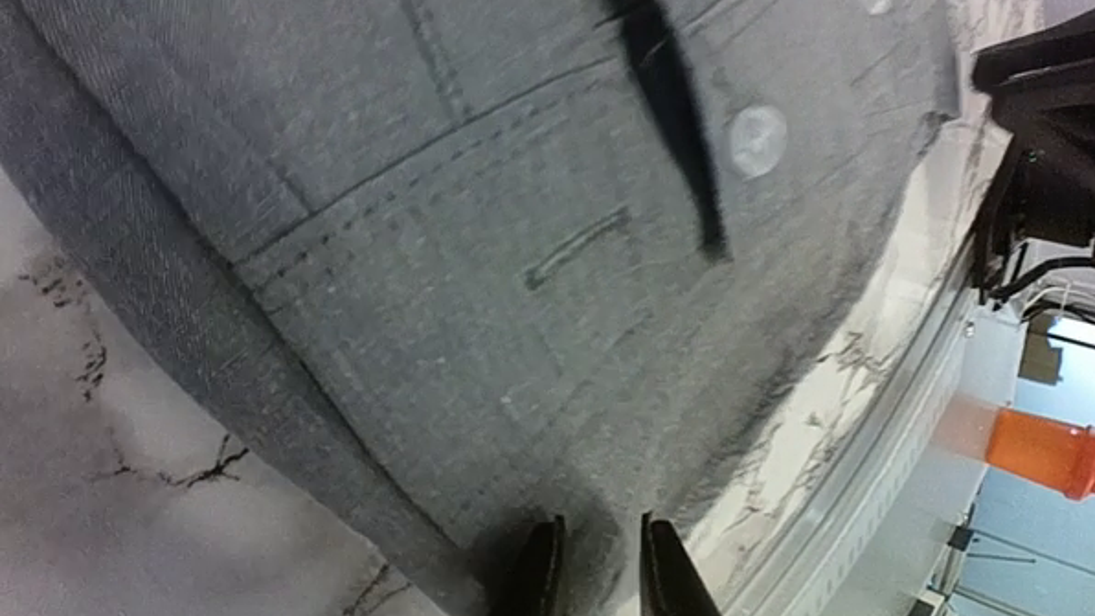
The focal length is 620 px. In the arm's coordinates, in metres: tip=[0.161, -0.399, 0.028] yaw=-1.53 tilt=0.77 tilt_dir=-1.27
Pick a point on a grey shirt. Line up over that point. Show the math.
Grey shirt: at (386, 61)
Going straight down, the gripper lands at: (548, 507)
Gap right in the image ≈ -0.020 m
Gap up in the image ≈ 0.077 m
Image right, in the arm's axes = (cos(yaw), sin(yaw)) = (cos(-1.53), sin(-1.53)) = (0.041, -0.999)
Image up, in the arm's axes = (-sin(yaw), cos(yaw)) = (0.999, 0.041)
Move = gap right × image right + gap up × image up = -0.020 × (0.041, -0.999) + 0.077 × (0.999, 0.041) = (0.076, 0.023) m
Target = tip + move = (0.161, -0.399) + (0.076, 0.023) = (0.237, -0.376) m
Length of the move = √(0.076² + 0.023²) = 0.079 m
Lined up to begin with (within 0.02 m)? 0.079 ≥ 0.02, so no
